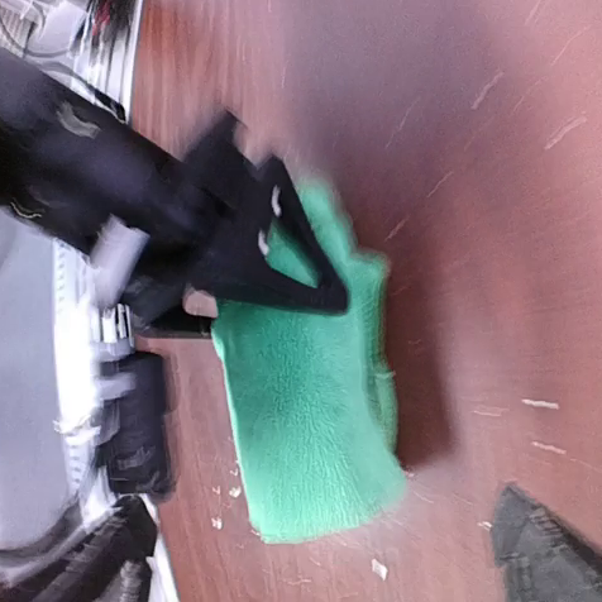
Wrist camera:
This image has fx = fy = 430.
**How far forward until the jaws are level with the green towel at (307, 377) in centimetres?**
8.3

